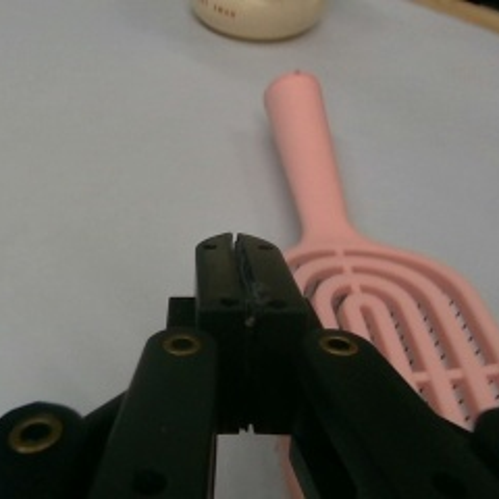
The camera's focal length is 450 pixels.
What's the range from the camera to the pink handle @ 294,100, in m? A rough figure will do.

0.22 metres

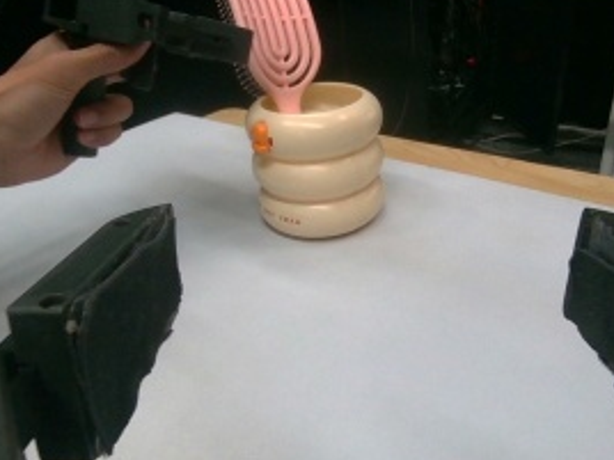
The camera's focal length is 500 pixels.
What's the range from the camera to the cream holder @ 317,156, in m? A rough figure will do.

0.35 metres

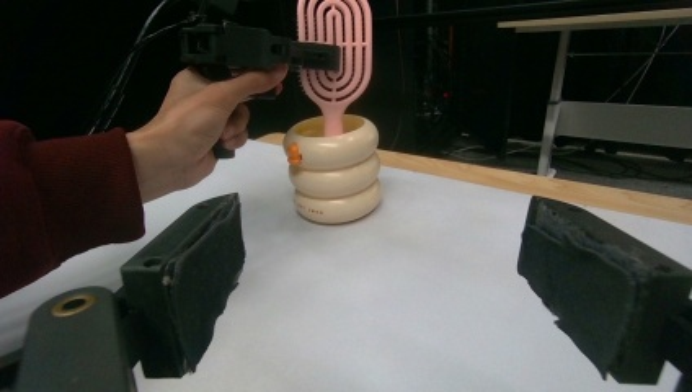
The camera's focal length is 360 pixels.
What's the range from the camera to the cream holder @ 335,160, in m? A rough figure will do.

0.35 metres

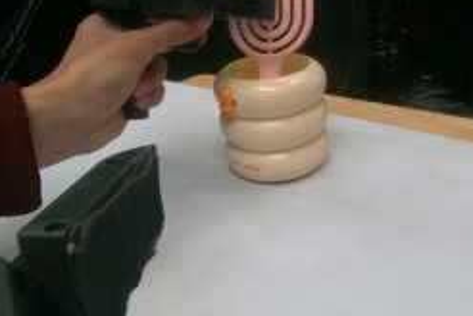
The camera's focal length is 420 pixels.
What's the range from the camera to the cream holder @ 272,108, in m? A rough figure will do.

0.35 metres

